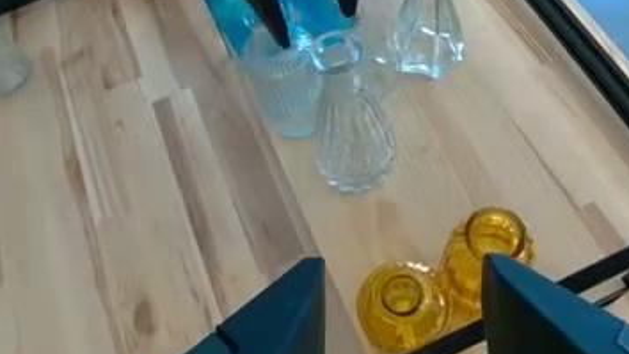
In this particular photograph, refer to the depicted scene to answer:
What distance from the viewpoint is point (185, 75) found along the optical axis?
63.3 centimetres

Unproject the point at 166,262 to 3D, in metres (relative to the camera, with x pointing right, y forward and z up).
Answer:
(-0.135, 0.537, -0.078)

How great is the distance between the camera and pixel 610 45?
1.825 ft

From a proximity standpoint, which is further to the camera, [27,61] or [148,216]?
[27,61]

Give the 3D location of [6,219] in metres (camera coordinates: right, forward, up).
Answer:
(-0.304, 0.587, -0.042)

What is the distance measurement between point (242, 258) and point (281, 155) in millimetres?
100

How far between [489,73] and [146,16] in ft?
1.30

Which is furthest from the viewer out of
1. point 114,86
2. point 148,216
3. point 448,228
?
point 114,86

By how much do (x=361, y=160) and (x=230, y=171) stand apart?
0.485 ft

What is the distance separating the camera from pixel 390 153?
0.49 meters

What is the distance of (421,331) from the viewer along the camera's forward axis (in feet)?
1.13

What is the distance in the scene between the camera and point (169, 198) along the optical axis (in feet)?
1.86

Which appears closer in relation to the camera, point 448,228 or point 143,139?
point 448,228

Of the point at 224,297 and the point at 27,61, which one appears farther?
the point at 27,61

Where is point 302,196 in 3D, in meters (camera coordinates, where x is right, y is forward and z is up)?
(-0.009, 0.494, -0.017)

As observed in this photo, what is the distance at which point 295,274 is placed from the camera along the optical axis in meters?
0.10

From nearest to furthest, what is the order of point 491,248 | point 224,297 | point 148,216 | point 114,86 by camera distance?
point 491,248, point 224,297, point 148,216, point 114,86

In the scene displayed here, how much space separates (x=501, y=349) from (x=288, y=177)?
41.8cm

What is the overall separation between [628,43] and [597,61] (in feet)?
3.93

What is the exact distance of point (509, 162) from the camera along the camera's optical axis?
0.48 metres

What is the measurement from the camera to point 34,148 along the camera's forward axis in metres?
0.62

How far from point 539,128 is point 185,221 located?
34.4 cm

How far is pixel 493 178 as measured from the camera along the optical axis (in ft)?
1.54
